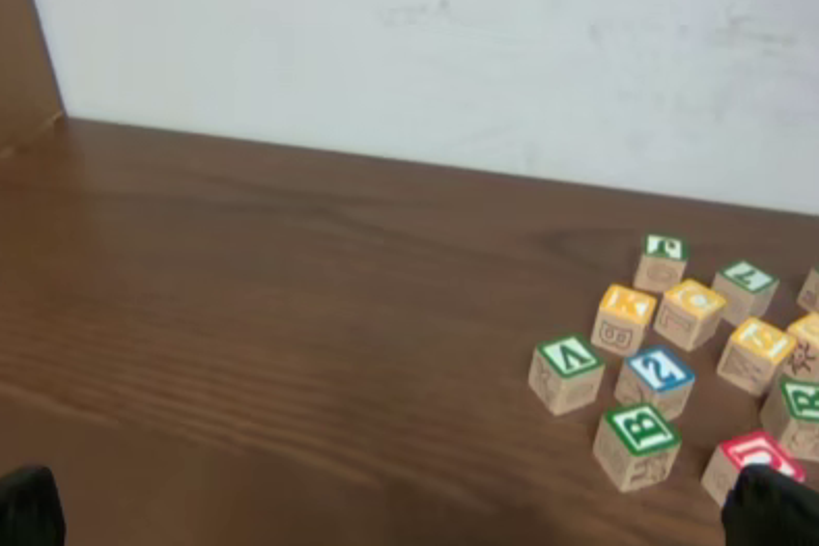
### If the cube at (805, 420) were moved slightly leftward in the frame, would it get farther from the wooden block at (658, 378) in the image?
no

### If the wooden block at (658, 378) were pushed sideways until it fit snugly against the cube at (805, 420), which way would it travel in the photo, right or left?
right

